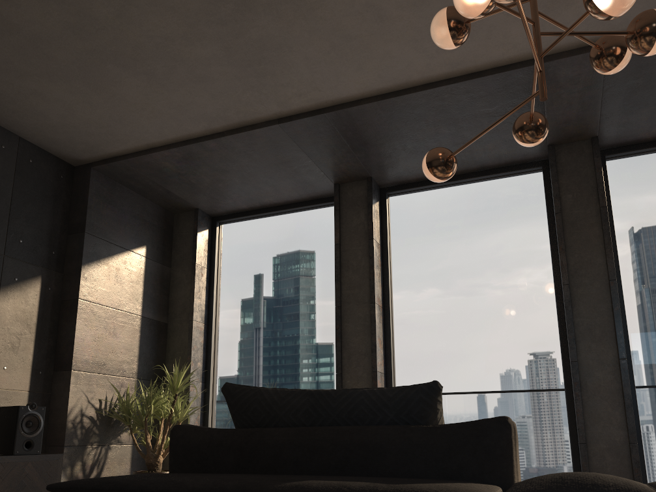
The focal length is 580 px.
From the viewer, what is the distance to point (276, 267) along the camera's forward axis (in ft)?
19.3

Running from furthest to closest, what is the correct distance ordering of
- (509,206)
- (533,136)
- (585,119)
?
(509,206)
(585,119)
(533,136)

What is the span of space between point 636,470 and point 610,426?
0.33 meters

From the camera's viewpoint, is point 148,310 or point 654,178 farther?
point 148,310

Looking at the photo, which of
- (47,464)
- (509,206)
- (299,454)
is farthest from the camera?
(509,206)

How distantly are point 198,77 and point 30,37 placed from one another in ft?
3.37

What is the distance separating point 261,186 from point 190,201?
83cm

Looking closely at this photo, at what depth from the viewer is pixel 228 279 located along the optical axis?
239 inches

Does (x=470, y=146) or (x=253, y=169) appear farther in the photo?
(x=253, y=169)

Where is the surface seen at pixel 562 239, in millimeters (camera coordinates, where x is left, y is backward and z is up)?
(-1863, -4602, 49)

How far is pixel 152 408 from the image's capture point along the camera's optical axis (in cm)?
467

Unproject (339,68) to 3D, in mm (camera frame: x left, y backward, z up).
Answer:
(-74, -3975, 1182)

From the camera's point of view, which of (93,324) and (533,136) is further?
(93,324)

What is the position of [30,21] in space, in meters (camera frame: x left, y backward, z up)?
(1.76, -3.54, 1.32)

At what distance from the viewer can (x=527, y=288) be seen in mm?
4878

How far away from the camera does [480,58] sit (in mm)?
3894

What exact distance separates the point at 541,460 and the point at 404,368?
134 centimetres

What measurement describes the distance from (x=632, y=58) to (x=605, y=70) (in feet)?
3.68

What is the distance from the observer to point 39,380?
14.9ft

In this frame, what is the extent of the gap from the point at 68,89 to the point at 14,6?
806 mm

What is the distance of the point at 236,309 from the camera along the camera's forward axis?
5.91 meters

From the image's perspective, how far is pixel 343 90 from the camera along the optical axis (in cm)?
422

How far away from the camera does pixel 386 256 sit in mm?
5412
